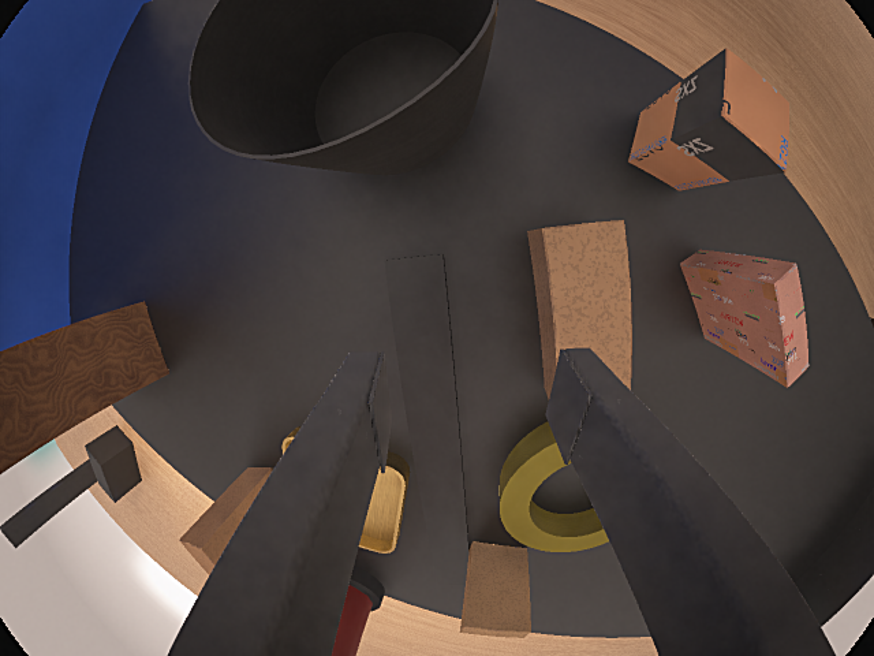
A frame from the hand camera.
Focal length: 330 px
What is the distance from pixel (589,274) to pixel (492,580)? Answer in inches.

8.7 inches

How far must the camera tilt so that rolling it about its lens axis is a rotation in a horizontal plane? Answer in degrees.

18 deg

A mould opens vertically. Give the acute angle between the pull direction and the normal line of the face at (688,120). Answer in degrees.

90 deg

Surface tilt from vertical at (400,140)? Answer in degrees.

5 deg

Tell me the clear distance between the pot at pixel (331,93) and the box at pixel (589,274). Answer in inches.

2.1 inches

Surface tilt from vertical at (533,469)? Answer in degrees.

90 deg

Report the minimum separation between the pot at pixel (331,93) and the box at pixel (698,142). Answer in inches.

3.1 inches

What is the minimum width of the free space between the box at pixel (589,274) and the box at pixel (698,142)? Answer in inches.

1.7 inches

